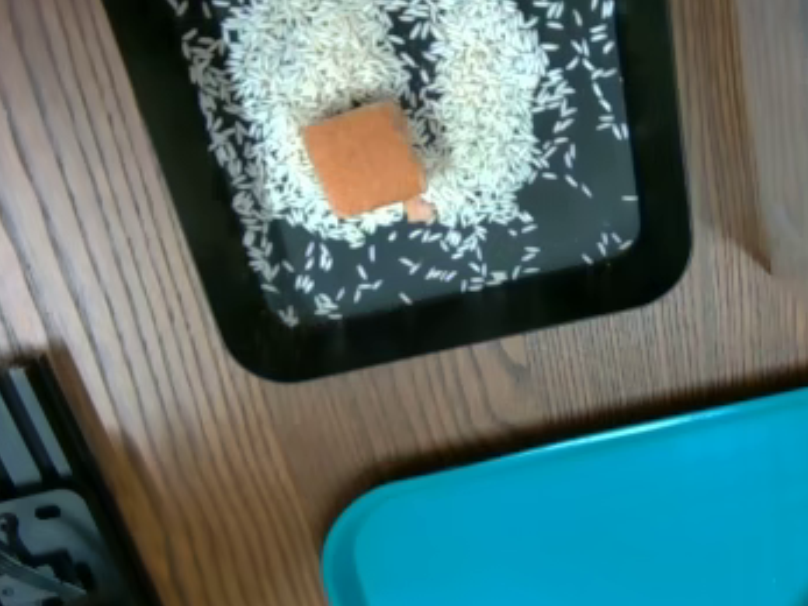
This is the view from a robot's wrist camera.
Tell me if the orange cube at [357, 145] is wider than 2 centimeters.
yes
